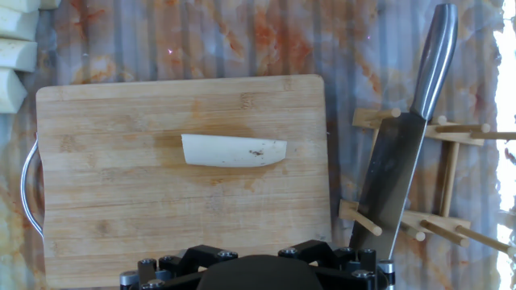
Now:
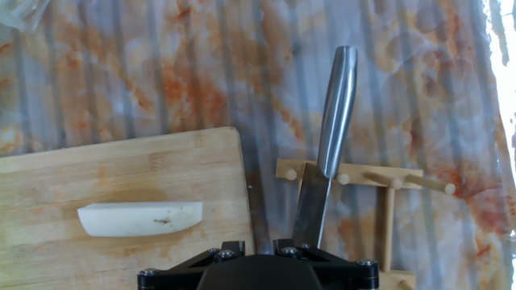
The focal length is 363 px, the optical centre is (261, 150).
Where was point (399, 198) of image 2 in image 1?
[461, 153]
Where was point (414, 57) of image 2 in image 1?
[484, 28]
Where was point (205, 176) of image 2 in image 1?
[290, 117]
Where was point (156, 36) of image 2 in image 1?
out of view
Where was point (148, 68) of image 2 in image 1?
[242, 13]
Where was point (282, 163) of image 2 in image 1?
[361, 112]
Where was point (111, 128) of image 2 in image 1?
[202, 67]
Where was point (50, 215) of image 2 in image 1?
[142, 142]
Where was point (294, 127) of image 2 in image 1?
[373, 81]
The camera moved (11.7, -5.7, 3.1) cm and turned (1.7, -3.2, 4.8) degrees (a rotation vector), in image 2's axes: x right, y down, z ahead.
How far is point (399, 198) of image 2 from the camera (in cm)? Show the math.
Same point in image 1: (461, 153)
Lens distortion: small
Corrected for the turn = (461, 153) rotated by (-1.7, 3.2, -4.8) degrees = (488, 146)
Shift in x = 488 - 399 = 89 px
Pixels from centre = 488 - 261 = 227 px
Depth = (focal length · move right - pixels from centre · move ahead) / shift = (363 · 11.7 - 227 · 3.1) / 89 = (4247.1 - 703.7) / 89 = 3543.4 / 89 = 39.8 cm
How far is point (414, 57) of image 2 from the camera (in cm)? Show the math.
Same point in image 1: (484, 28)
Lens distortion: small
Corrected for the turn = (484, 28) rotated by (-1.7, 3.2, -4.8) degrees = (499, 16)
Shift in x = 499 - 414 = 85 px
Pixels from centre = 499 - 261 = 238 px
Depth = (focal length · move right - pixels from centre · move ahead) / shift = (363 · 11.7 - 238 · 3.1) / 85 = (4247.1 - 737.8) / 85 = 3509.3 / 85 = 41.3 cm
